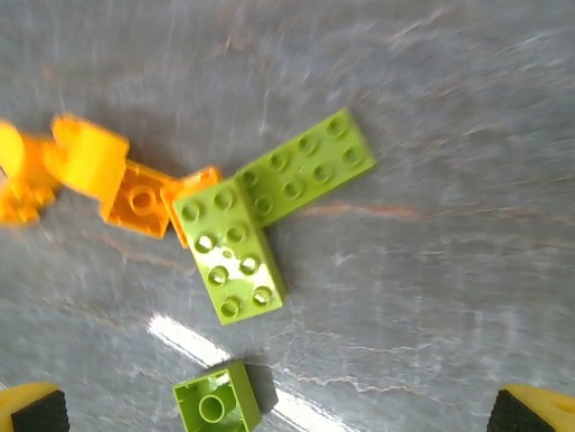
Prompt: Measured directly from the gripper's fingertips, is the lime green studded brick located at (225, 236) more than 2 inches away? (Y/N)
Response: Y

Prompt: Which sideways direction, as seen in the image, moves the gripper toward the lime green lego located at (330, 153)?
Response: right

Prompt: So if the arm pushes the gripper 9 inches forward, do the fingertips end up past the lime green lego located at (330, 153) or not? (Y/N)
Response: Y

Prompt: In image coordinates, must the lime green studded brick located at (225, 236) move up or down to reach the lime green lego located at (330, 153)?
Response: up

